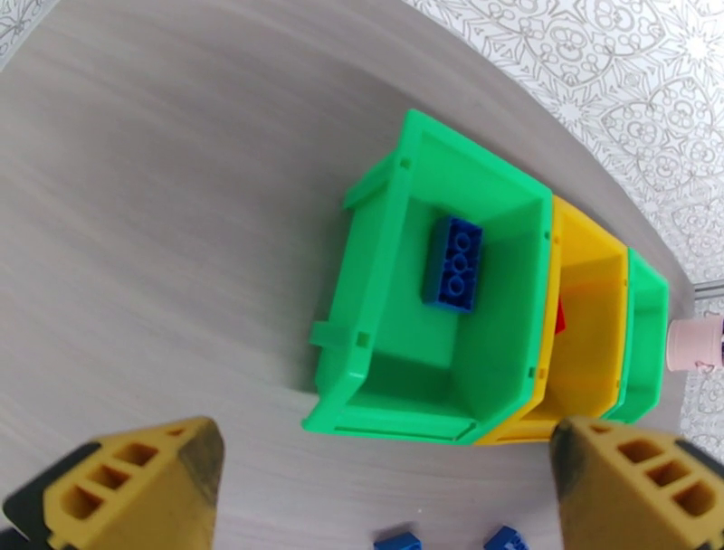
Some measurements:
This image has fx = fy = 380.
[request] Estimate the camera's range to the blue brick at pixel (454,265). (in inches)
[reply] 10.5 inches
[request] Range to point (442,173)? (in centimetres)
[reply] 23.4 centimetres
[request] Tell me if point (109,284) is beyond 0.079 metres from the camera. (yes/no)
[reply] yes
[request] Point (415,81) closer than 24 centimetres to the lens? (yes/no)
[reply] no
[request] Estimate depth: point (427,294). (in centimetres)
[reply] 26.1 centimetres
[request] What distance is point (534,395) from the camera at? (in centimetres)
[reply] 20.5 centimetres
